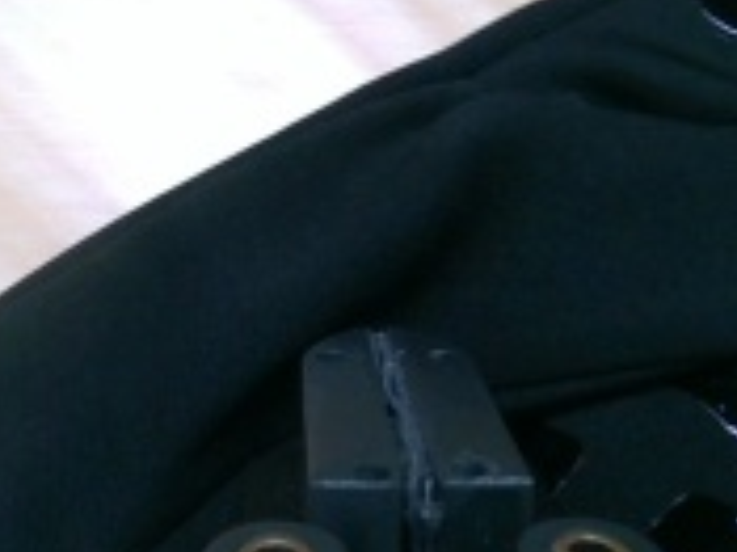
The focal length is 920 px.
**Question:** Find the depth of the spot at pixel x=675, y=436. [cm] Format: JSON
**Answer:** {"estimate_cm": 11.5}

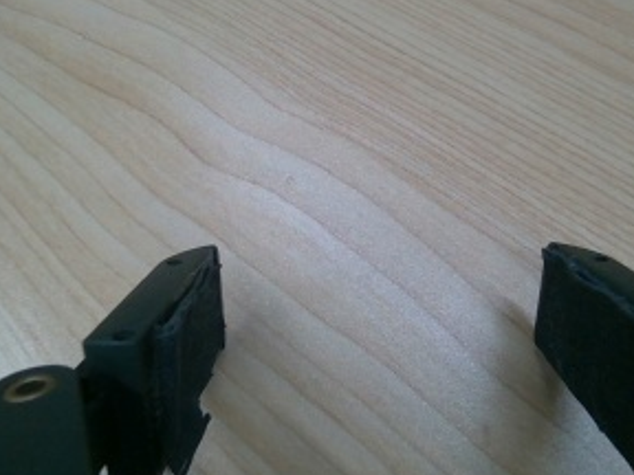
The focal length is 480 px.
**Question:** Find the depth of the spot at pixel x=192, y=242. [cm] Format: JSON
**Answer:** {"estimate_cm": 11.9}

